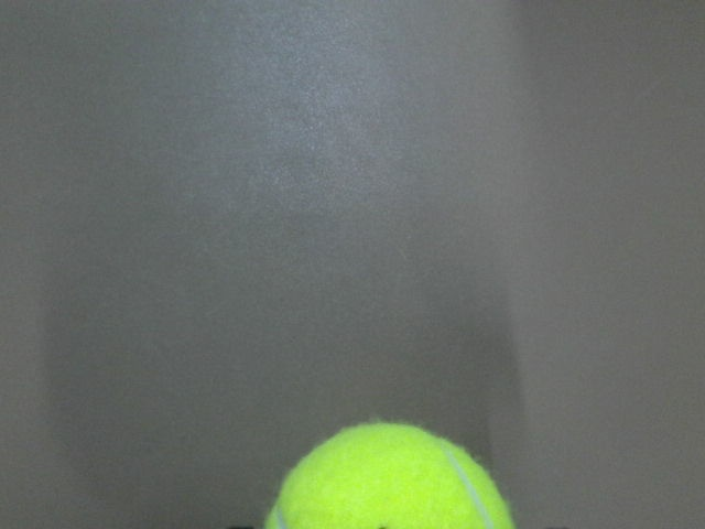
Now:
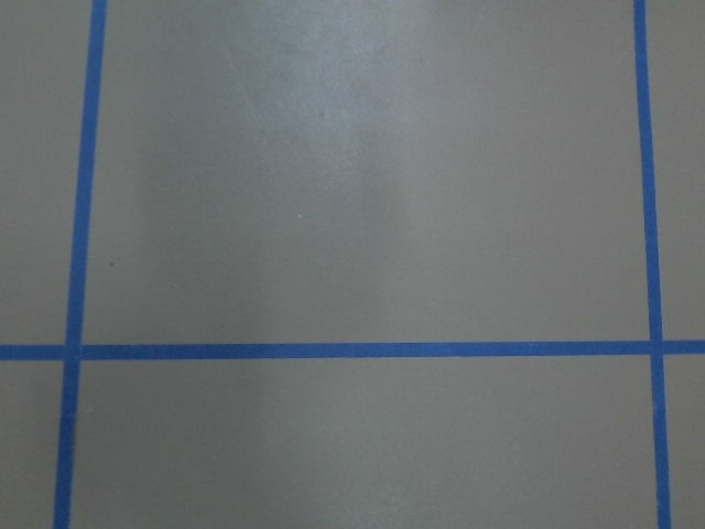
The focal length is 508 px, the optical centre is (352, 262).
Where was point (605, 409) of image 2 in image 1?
out of view
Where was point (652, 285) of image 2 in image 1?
out of view
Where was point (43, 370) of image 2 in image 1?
out of view
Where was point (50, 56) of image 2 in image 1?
out of view
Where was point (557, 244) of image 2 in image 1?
out of view
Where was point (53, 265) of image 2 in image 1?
out of view
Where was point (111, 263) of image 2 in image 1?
out of view
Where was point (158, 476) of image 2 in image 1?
out of view
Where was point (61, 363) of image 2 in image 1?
out of view
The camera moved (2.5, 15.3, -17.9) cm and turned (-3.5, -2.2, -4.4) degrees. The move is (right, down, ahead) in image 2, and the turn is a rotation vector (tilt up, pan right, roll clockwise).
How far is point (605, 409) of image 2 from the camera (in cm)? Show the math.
Match in image 1: out of view, so can't triangulate
Estimated depth ≈ 36.0 cm
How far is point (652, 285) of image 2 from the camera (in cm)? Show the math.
Match in image 1: out of view, so can't triangulate
Estimated depth ≈ 37.2 cm
